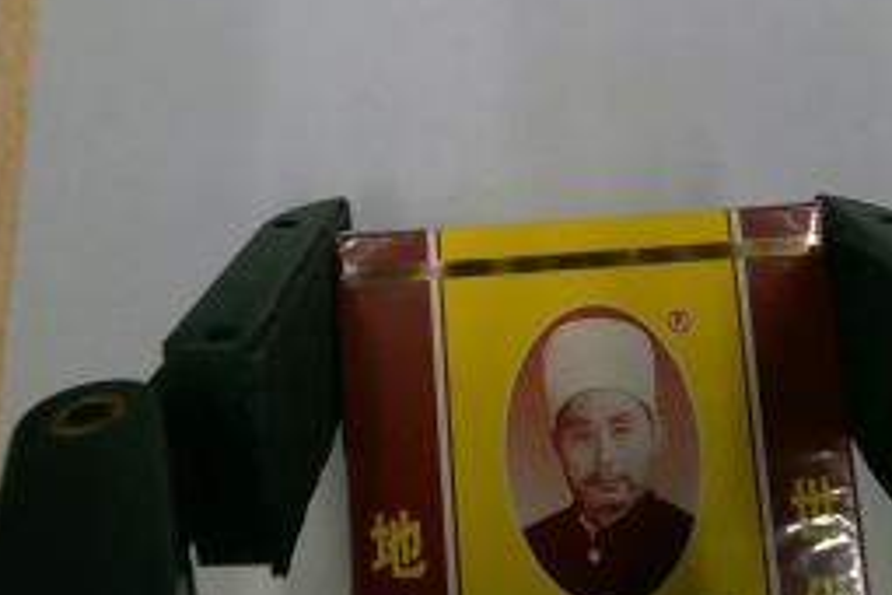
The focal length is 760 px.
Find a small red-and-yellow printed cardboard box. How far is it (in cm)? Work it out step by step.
Location: (596, 449)
Edges: (344, 439), (840, 408)
Span in pixels = √((840 - 344)² + (439 - 408)²) = 497 px
Real span ≈ 5.1 cm
Distance = focal length × real span / span in pixels = 760 × 5.1 / 497 = 7.8 cm
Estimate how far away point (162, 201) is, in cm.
11.6
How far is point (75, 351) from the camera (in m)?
0.111
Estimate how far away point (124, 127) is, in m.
0.117
